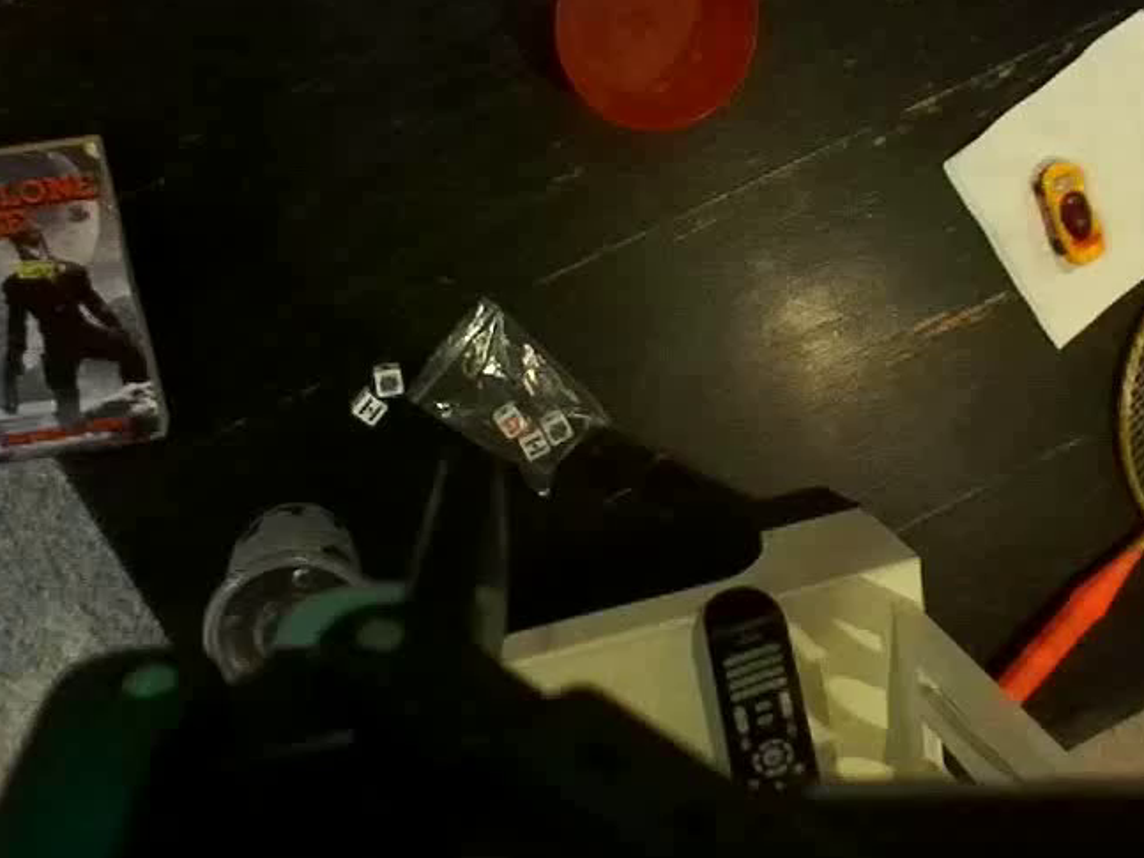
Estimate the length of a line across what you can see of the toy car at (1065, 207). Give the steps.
True size ≈ 7.6 cm
Edge pixels: (1050, 163), (1085, 262)
Size in the image = √((1085 - 1050)² + (262 - 163)²) = 105 px
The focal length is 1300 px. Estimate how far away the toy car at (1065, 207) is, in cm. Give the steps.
Distance = focal length · true size / size in the image = 1300 · 7.6 / 105 = 94.1 cm
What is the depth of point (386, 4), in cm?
75.6
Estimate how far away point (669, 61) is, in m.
0.794
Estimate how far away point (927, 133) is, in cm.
85.2
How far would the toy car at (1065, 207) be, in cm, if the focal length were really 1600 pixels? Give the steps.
Distance = focal length · true size / size in the image = 1600 · 7.6 / 105 = 115.8 cm
